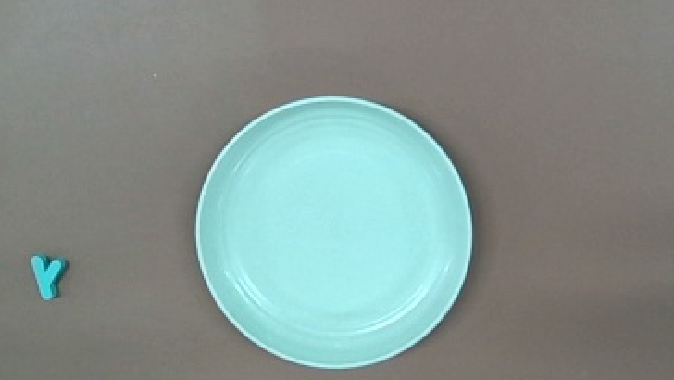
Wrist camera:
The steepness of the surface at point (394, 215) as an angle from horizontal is 2 degrees.
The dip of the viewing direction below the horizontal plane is 78 degrees.
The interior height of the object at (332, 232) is 1.9 cm.
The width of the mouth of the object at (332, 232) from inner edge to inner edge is 18.9 cm.
